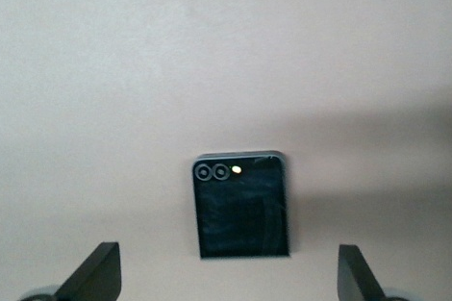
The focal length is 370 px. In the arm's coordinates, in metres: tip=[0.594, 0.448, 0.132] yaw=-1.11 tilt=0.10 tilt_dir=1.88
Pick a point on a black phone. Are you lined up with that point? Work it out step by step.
Black phone: pixel (240, 210)
Going straight down, the gripper lands at: (257, 180)
Gap right in the picture ≈ -0.013 m
Gap up in the picture ≈ -0.024 m
Picture right, in the arm's axes = (cos(yaw), sin(yaw)) = (cos(-1.11), sin(-1.11)) = (0.445, -0.896)
Picture up, in the arm's axes = (-sin(yaw), cos(yaw)) = (0.896, 0.445)
Move = gap right · picture right + gap up · picture up = -0.013 · (0.445, -0.896) + (-0.024) · (0.896, 0.445) = (-0.027, 0.001) m
New position = tip + move = (0.594, 0.448) + (-0.027, 0.001) = (0.567, 0.449) m
Distance to move = √((-0.027)² + 0.001²) = 0.027 m
Lined up (within 0.02 m)? 0.027 ≥ 0.02, so no
